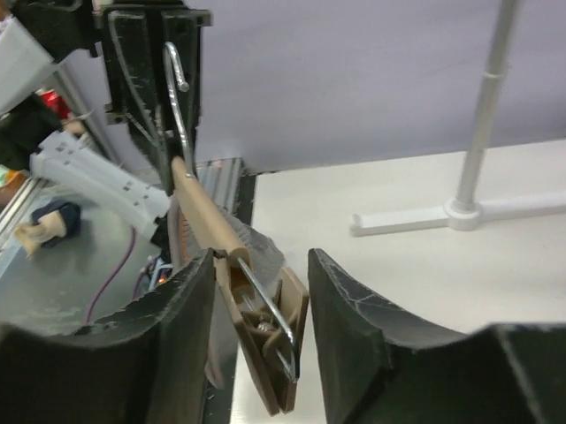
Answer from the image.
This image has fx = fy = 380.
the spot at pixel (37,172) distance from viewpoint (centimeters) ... 51.4
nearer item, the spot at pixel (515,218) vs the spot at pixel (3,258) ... spot at pixel (515,218)
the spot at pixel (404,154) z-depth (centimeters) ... 85.7
